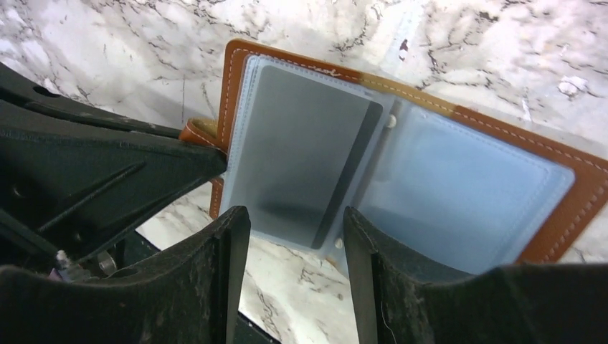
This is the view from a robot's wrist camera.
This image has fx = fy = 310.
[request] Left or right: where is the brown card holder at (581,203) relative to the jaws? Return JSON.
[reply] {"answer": "right"}
